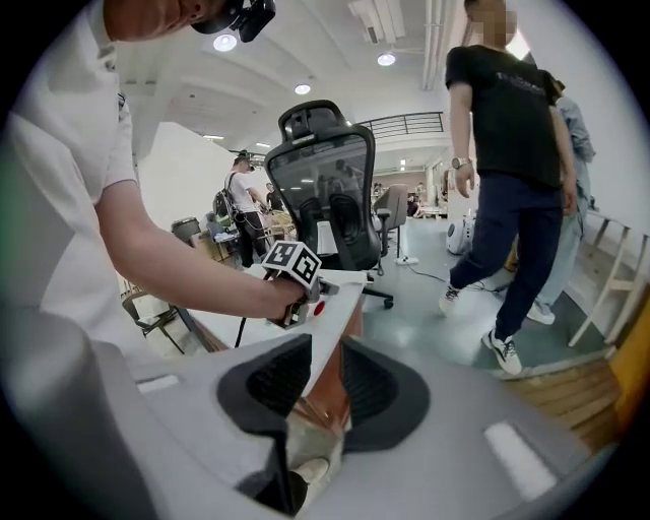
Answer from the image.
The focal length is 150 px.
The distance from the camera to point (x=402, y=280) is 131.0 cm.
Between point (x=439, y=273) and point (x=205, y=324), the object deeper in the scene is point (x=439, y=273).
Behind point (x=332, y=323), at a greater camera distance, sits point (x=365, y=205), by 33.0 cm.
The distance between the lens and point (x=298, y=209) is 77.4 cm.
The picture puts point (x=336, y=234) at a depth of 69.9 cm.
